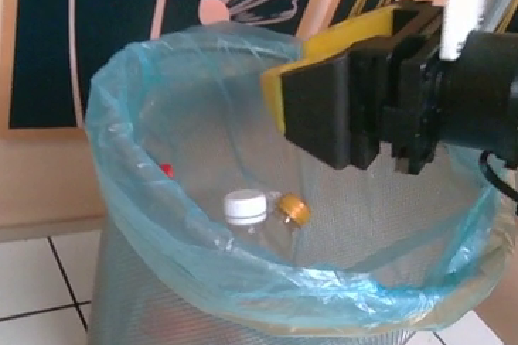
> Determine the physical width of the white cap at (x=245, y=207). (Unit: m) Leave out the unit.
0.032
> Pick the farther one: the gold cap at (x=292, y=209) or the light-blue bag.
gold cap
